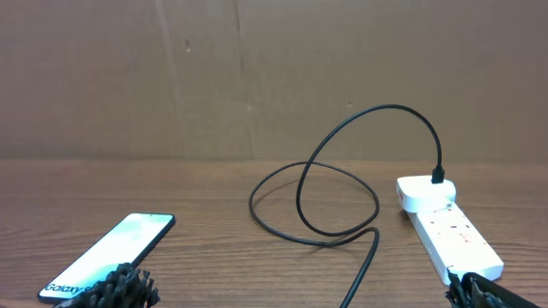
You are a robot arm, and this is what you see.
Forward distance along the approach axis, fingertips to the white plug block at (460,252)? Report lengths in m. 0.20 m forward.
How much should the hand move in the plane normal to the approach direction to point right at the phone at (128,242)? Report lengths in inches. You'd move 9 in to the left and 7 in down.
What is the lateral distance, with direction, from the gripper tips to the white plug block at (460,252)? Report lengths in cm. That's 16 cm to the right.
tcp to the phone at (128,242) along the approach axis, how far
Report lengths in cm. 25 cm along the approach axis.
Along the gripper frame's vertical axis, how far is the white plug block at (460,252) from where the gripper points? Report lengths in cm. Go 15 cm down.
